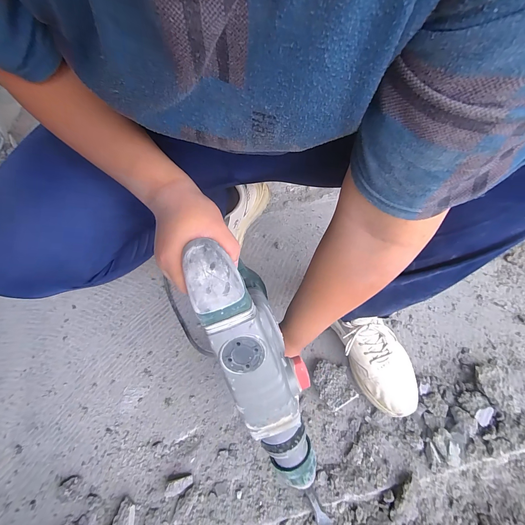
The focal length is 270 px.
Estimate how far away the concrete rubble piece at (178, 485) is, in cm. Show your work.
Opposite edges: (164, 492), (193, 480)
Real size ≈ 5.2 cm
Size in pixels = √((193 − 164)² + (492 − 480)²) = 31 px
Distance = focal length × real size / size in pixels = 270 × 5.2 / 31 = 45.3 cm
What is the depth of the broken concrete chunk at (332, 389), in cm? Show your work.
Opposite edges: (322, 359), (343, 407)
Real size ≈ 10.2 cm
Size in pixels = √((343 − 322)² + (407 − 359)²) = 52 px
Distance = focal length × real size / size in pixels = 270 × 10.2 / 52 = 53.0 cm
